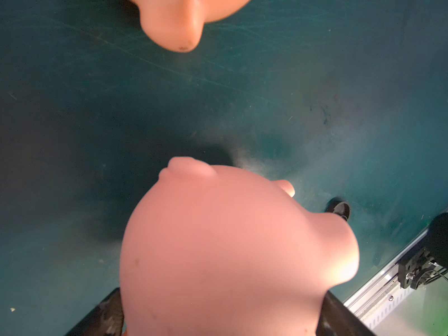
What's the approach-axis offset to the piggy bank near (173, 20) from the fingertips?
About 1.2 inches along the axis.
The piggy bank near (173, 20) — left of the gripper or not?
Yes.
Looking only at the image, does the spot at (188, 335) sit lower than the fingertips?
Yes.
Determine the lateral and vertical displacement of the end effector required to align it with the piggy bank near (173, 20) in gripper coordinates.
You'd move 0.7 inches left and 4.2 inches up.
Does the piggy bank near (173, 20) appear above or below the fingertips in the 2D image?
In the 2D image, the piggy bank near (173, 20) is above the fingertips.
